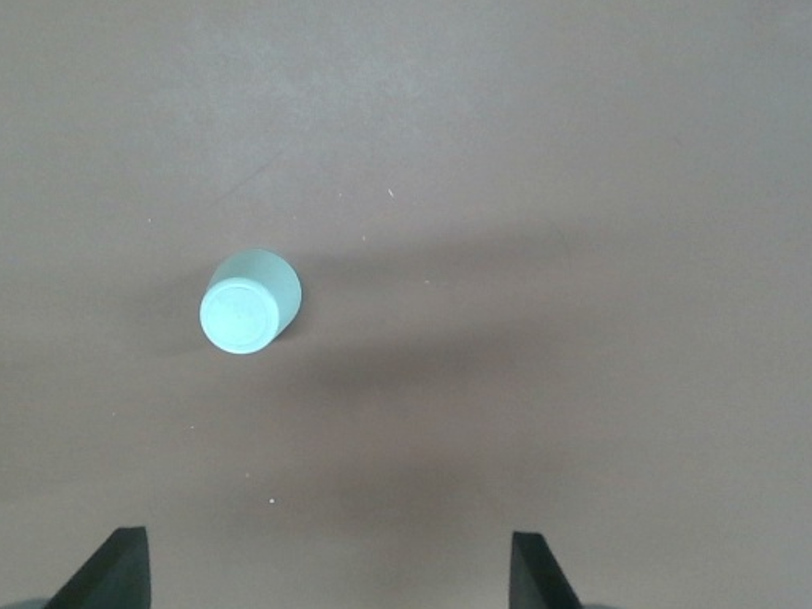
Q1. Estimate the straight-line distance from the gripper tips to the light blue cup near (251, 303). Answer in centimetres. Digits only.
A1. 28.9

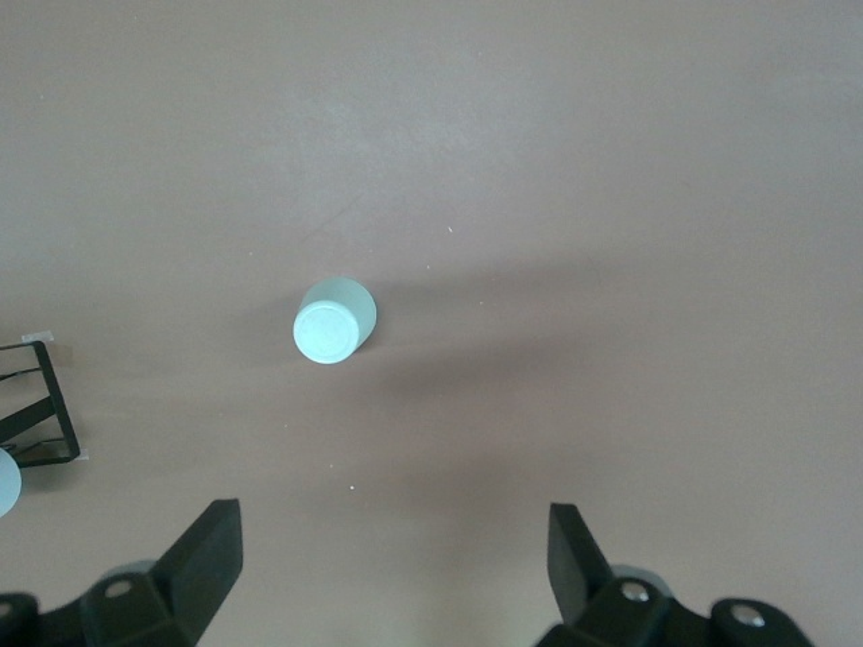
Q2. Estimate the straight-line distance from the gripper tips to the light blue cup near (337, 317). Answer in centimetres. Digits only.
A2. 29.5

